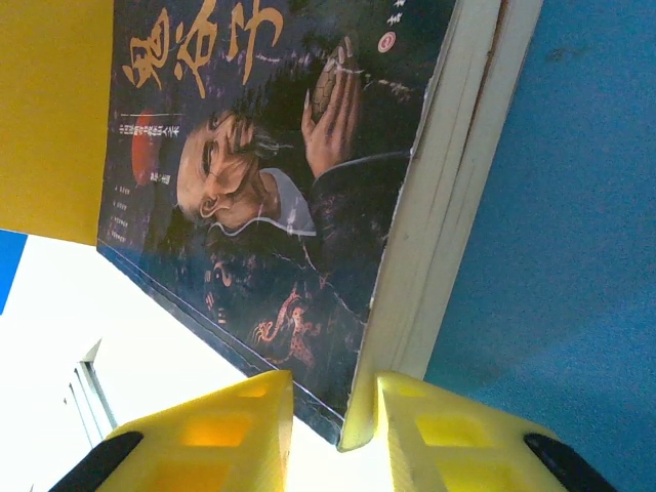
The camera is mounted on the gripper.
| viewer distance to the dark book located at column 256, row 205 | 12.3 centimetres |
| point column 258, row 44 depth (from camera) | 13.1 centimetres |
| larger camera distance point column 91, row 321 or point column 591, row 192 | point column 91, row 321 |
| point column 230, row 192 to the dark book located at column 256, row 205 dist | 1.7 centimetres |
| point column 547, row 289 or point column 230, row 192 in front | point column 547, row 289 |
